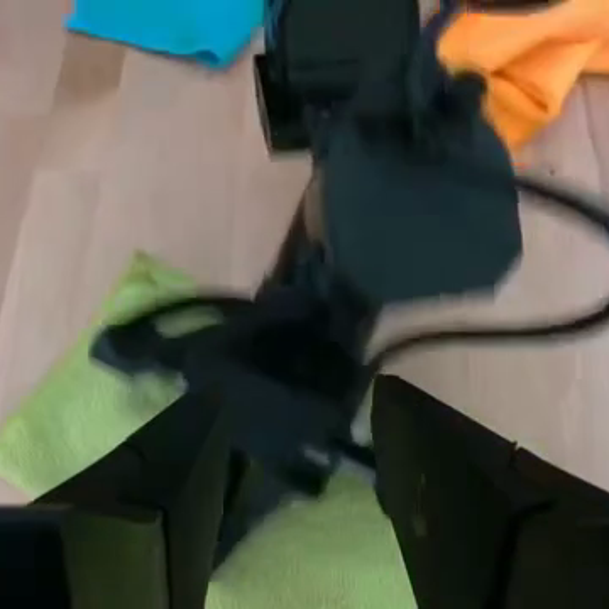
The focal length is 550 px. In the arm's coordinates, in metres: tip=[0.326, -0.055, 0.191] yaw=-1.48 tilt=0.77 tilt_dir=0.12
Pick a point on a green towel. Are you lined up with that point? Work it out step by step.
Green towel: pixel (320, 557)
Going straight down, the gripper lands at: (287, 500)
Gap right in the picture ≈ 0.016 m
Gap up in the picture ≈ -0.029 m
Picture right, in the arm's axes = (cos(yaw), sin(yaw)) = (cos(-1.48), sin(-1.48)) = (0.091, -0.996)
Picture up, in the arm's axes = (-sin(yaw), cos(yaw)) = (0.996, 0.091)
Move = gap right × picture right + gap up × picture up = 0.016 × (0.091, -0.996) + (-0.029) × (0.996, 0.091) = (-0.027, -0.019) m
Target = tip + move = (0.326, -0.055) + (-0.027, -0.019) = (0.299, -0.074) m
Distance to move = √((-0.027)² + (-0.019)²) = 0.033 m
Lined up (within 0.02 m)? 0.033 ≥ 0.02, so no
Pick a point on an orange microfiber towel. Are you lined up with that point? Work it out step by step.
Orange microfiber towel: pixel (586, 36)
Going straight down, the gripper lands at: (287, 500)
Gap right in the picture ≈ 0.204 m
Gap up in the picture ≈ 0.286 m
Picture right, in the arm's axes = (cos(yaw), sin(yaw)) = (cos(-1.48), sin(-1.48)) = (0.091, -0.996)
Picture up, in the arm's axes = (-sin(yaw), cos(yaw)) = (0.996, 0.091)
Move = gap right × picture right + gap up × picture up = 0.204 × (0.091, -0.996) + 0.286 × (0.996, 0.091) = (0.303, -0.177) m
Target = tip + move = (0.326, -0.055) + (0.303, -0.177) = (0.629, -0.232) m
Distance to move = √(0.303² + (-0.177)²) = 0.351 m
Lined up (within 0.02 m)? 0.351 ≥ 0.02, so no
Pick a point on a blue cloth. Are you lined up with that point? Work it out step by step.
Blue cloth: pixel (200, 31)
Going straight down, the gripper lands at: (287, 500)
Gap right in the picture ≈ -0.057 m
Gap up in the picture ≈ 0.329 m
Picture right, in the arm's axes = (cos(yaw), sin(yaw)) = (cos(-1.48), sin(-1.48)) = (0.091, -0.996)
Picture up, in the arm's axes = (-sin(yaw), cos(yaw)) = (0.996, 0.091)
Move = gap right × picture right + gap up × picture up = -0.057 × (0.091, -0.996) + 0.329 × (0.996, 0.091) = (0.322, 0.087) m
Target = tip + move = (0.326, -0.055) + (0.322, 0.087) = (0.648, 0.032) m
Distance to move = √(0.322² + 0.087²) = 0.334 m
Lined up (within 0.02 m)? 0.334 ≥ 0.02, so no
